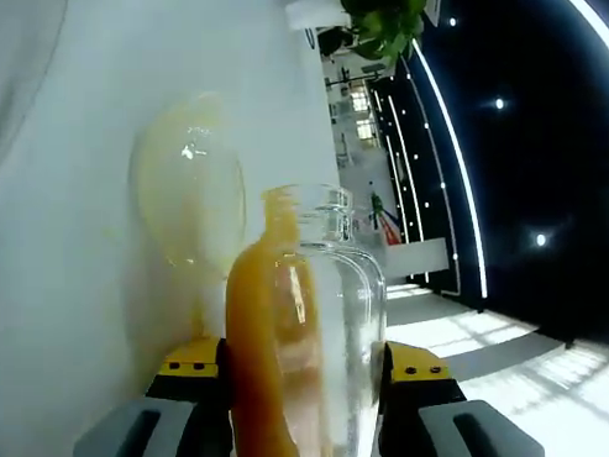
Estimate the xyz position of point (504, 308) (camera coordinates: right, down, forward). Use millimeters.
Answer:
(2907, 1216, 2883)

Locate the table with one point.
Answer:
(41, 319)

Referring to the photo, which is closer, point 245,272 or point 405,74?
point 245,272

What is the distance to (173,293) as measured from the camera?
0.10 metres

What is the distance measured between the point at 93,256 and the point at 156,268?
0.03 meters

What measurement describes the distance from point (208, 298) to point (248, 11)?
28.9 cm

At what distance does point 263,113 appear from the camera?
23.9 cm

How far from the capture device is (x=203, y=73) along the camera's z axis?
0.14 meters

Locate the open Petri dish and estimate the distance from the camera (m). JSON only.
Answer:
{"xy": [189, 189], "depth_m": 0.121}

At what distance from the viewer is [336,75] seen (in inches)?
144.38

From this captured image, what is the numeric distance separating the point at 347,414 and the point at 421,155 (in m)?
5.26

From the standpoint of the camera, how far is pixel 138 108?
86mm

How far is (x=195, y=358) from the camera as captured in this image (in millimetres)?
81

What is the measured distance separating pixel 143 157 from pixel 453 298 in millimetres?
5362

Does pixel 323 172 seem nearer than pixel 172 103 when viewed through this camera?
No

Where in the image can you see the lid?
(16, 59)

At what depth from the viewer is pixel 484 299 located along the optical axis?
3.41 metres

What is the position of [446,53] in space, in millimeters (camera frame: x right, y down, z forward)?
(2254, -2766, 3024)

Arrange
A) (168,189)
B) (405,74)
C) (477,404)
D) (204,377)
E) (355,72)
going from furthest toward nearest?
(405,74) > (355,72) > (168,189) > (204,377) > (477,404)

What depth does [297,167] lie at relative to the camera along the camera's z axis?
0.34 metres
